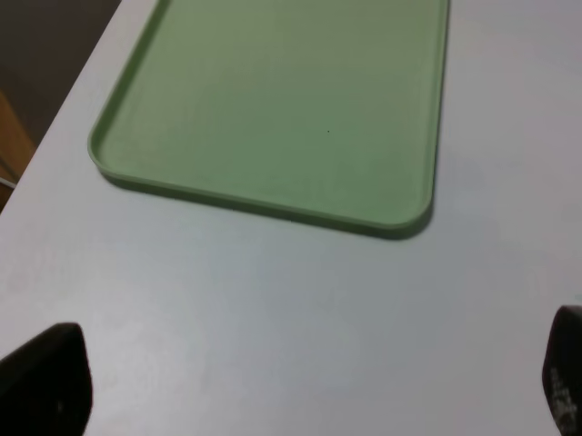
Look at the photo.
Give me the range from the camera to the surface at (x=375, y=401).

13.5 in

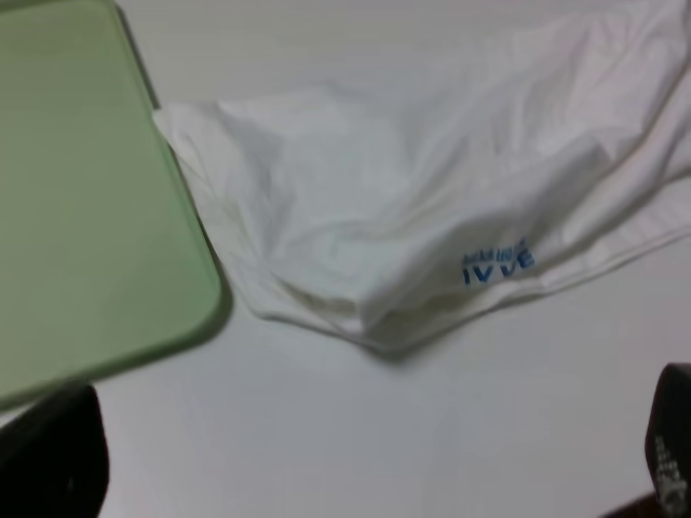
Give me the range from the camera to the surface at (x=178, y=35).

22.2 in

